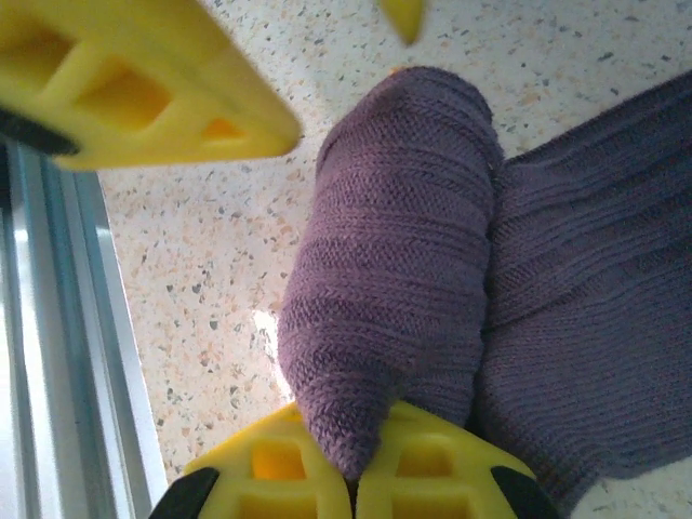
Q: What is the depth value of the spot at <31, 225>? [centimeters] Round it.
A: 21
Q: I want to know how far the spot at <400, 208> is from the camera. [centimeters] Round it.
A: 8
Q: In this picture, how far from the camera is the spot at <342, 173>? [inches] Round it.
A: 3
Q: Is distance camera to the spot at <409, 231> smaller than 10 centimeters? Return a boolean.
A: true
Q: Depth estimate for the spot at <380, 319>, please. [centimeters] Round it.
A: 8
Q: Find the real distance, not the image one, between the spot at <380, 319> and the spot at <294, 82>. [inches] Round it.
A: 5
